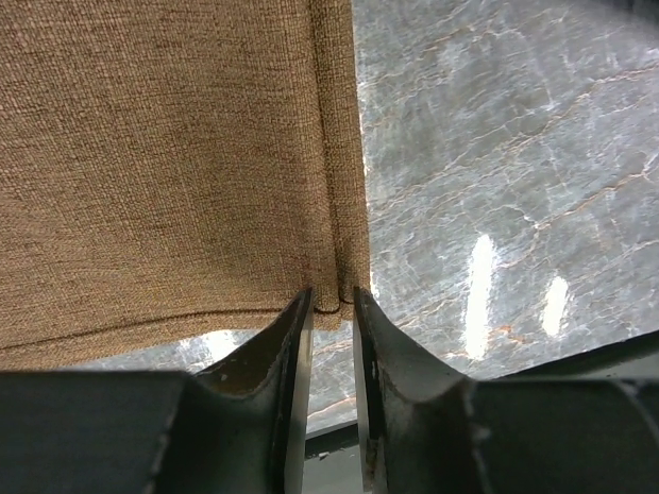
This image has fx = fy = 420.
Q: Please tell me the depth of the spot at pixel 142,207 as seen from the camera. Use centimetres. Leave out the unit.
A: 13.1
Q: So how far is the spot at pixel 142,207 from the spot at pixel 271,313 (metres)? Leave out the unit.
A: 0.062
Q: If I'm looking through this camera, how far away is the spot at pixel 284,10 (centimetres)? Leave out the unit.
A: 11.0
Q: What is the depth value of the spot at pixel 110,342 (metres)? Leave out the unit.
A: 0.157
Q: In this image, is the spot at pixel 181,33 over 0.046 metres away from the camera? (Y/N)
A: Y
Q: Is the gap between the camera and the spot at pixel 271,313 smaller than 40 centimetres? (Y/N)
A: Y
